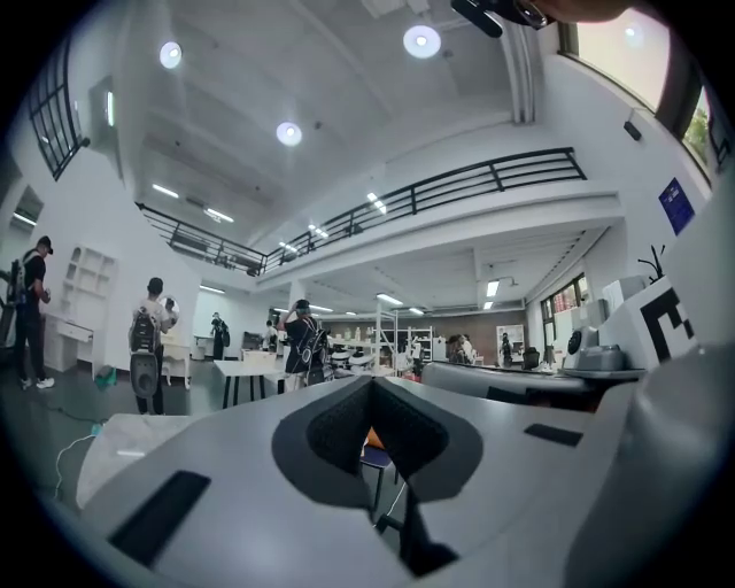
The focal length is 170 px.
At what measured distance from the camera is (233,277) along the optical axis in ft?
13.560

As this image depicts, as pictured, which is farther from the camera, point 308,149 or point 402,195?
point 308,149

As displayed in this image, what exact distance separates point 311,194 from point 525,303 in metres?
8.302

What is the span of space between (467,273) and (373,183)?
3.171m

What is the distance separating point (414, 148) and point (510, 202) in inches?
99.98

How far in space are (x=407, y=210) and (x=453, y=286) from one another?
239.2 centimetres

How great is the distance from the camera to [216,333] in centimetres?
422.5

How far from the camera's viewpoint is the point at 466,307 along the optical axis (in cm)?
628.0

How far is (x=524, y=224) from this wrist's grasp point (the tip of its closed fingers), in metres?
2.321

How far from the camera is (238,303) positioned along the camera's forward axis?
4978mm

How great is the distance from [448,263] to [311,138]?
177.63 inches

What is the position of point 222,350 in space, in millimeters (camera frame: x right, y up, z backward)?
(-4607, -1850, -4277)

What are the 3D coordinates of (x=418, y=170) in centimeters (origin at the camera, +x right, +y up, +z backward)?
(108.6, 271.4, -333.1)

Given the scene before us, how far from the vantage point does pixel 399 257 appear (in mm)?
2416

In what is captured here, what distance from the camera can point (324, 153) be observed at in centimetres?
389.0

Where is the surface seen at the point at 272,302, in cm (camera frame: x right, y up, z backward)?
(-369.6, -41.6, -606.9)

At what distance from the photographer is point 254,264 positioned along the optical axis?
498.3 centimetres

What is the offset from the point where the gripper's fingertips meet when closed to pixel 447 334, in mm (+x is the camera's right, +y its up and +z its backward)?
(3160, -1716, -6524)

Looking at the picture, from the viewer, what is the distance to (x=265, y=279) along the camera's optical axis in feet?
14.433

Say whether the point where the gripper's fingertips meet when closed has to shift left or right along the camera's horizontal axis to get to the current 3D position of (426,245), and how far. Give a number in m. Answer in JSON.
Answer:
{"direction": "right", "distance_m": 0.710}

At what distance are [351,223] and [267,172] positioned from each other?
12.189ft

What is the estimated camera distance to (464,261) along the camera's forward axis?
2.812 m

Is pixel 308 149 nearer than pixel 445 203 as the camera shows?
No

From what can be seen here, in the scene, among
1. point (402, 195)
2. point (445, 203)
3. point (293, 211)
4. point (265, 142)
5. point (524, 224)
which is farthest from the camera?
point (293, 211)

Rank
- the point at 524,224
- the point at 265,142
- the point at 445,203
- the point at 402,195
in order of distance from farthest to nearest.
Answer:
the point at 265,142 → the point at 402,195 → the point at 445,203 → the point at 524,224

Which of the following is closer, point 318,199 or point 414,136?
point 414,136

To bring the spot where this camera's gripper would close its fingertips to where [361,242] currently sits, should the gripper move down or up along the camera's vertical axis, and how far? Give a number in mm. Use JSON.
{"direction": "up", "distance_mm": 802}
